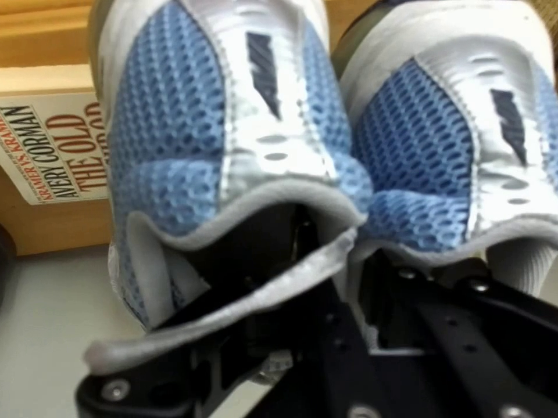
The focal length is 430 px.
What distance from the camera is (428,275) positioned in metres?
0.126

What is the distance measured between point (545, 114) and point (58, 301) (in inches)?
15.46

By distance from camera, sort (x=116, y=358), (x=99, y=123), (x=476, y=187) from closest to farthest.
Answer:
1. (x=116, y=358)
2. (x=476, y=187)
3. (x=99, y=123)

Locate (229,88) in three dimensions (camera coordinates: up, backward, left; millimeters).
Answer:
(27, -95, 11)

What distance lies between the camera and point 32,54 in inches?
8.65

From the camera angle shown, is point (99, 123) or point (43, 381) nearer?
point (99, 123)

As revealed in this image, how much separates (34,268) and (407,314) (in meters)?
0.386

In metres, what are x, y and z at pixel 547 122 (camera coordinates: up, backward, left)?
(0.023, -0.117, -0.071)

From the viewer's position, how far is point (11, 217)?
12.91 inches

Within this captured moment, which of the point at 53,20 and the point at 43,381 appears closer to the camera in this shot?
the point at 53,20

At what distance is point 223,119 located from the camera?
0.304ft

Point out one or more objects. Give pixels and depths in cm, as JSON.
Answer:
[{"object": "book", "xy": [36, 139], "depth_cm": 24.7}]

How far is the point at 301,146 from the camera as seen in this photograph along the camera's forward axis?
0.094 m

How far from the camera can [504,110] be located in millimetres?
115

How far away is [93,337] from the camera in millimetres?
367

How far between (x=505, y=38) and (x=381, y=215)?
0.205ft

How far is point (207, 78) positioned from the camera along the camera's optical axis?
9.6 centimetres
